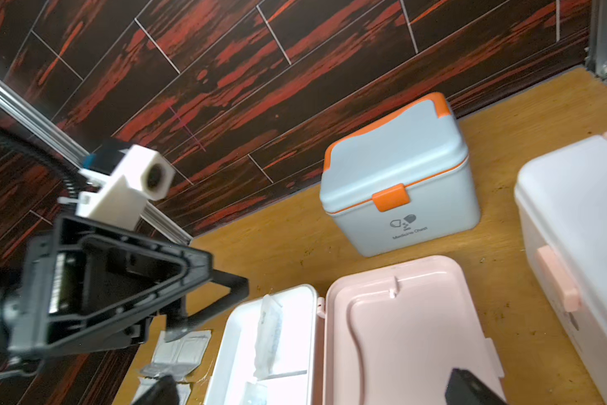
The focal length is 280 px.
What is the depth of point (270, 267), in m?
0.65
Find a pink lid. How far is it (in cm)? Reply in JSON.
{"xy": [402, 322], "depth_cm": 31.1}
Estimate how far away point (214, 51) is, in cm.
58.1
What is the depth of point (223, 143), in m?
0.74
